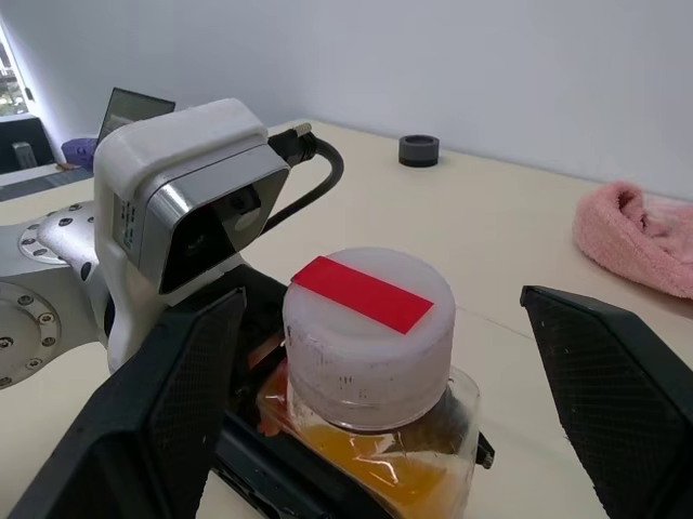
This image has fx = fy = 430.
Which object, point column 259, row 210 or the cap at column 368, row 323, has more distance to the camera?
Point column 259, row 210

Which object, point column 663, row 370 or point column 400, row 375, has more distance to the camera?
Point column 400, row 375

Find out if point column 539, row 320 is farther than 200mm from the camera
Nope

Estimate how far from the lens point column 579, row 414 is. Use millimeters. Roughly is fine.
80mm

